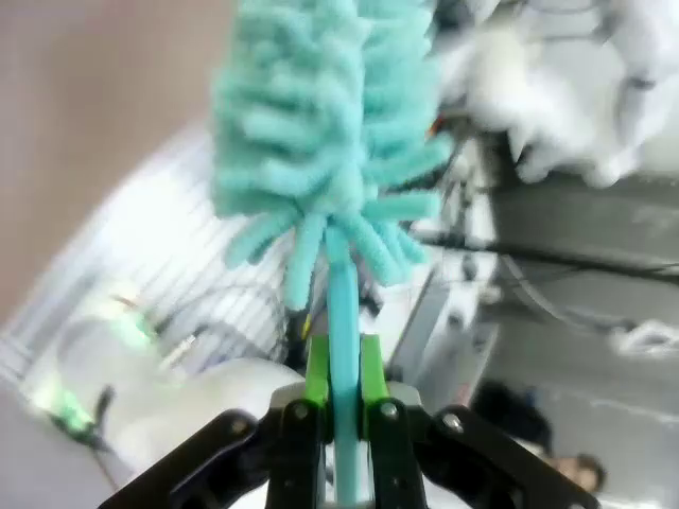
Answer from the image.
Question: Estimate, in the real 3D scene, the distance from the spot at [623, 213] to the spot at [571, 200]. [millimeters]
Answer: 527 mm

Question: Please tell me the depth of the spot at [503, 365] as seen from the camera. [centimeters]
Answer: 262.7 cm

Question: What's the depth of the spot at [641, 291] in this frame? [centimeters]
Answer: 231.4 cm

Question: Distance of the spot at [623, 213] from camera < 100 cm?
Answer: no

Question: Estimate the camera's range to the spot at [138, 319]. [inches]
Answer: 20.2 in

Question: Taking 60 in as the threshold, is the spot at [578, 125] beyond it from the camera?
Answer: no

